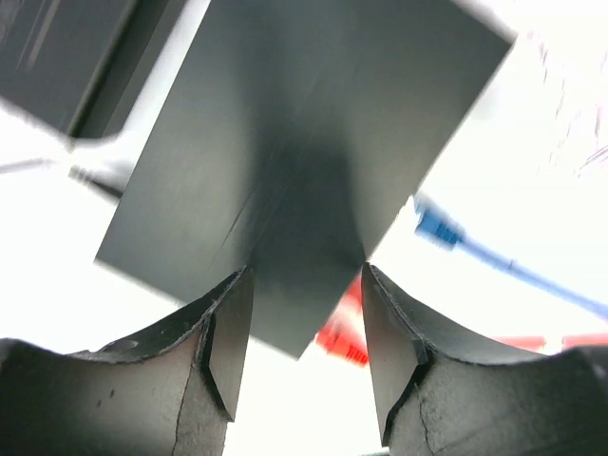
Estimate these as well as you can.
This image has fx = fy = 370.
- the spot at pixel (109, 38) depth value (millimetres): 120
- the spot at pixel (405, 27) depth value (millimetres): 130
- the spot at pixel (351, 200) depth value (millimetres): 148
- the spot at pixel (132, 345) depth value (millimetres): 74
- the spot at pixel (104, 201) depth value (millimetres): 173
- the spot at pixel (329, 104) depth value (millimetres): 137
